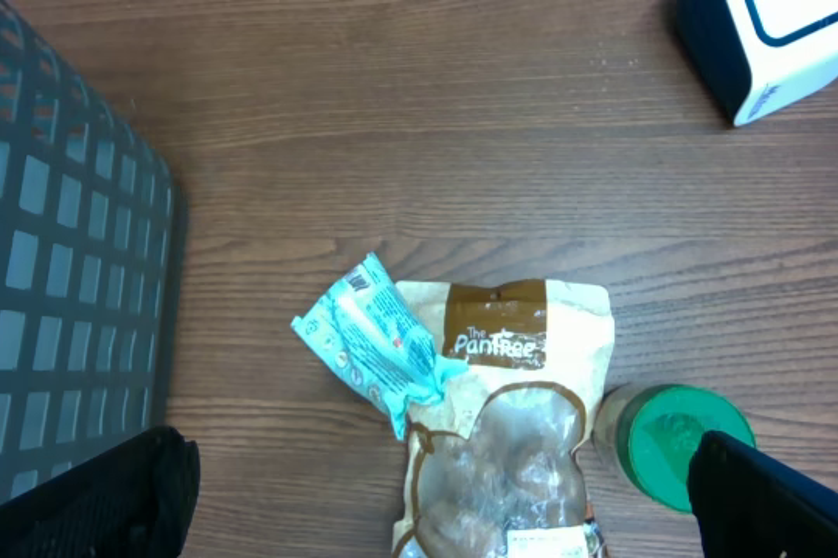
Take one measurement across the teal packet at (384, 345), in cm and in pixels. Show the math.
Real size: about 6.3 cm
Endpoints: (344, 382), (415, 319)
Size in pixels = sqrt((415 - 344)^2 + (382 - 319)^2) = 95 px
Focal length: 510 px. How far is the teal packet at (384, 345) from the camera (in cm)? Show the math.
Depth = focal length * real size / size in pixels = 510 * 6.3 / 95 = 33.8 cm
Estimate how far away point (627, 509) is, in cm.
33.5
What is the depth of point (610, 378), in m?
0.351
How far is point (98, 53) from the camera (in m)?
0.444
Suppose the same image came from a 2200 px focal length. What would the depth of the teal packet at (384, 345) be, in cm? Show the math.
Depth = focal length * real size / size in pixels = 2200 * 6.3 / 95 = 145.9 cm
